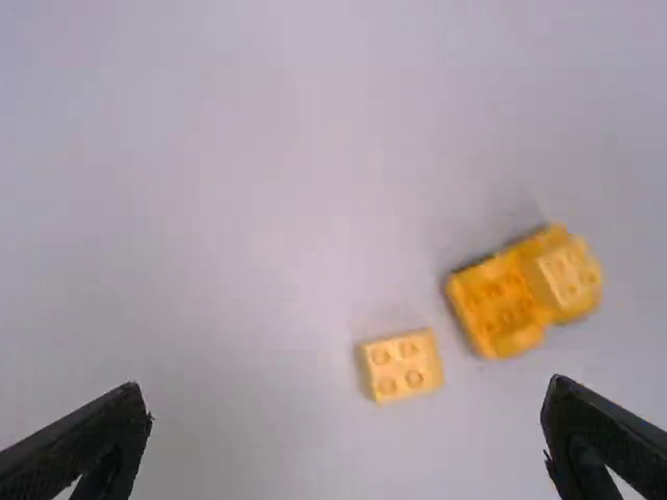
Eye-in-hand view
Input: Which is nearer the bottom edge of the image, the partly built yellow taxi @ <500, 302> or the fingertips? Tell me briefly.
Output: The fingertips are closer to the bottom edge than the partly built yellow taxi @ <500, 302>.
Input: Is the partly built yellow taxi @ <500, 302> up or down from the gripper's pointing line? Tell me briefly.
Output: Shift down.
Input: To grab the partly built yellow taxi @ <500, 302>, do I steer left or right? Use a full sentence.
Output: To reach the partly built yellow taxi @ <500, 302>, the hand has to go right.
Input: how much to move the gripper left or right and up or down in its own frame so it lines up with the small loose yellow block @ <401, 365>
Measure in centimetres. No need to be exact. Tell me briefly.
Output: The gripper should go 3 centimetres right and 8 centimetres down.
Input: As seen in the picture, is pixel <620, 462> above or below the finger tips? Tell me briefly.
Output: In the picture, pixel <620, 462> is below the finger tips.
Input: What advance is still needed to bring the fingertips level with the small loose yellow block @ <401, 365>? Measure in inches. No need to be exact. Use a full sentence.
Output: The approach depth from the fingertips to the small loose yellow block @ <401, 365> is about 4 inches.
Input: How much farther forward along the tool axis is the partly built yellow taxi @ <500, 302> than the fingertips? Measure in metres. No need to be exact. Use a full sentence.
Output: Along the tool axis, the partly built yellow taxi @ <500, 302> sits beyond the tool tip by 0.13 metres.
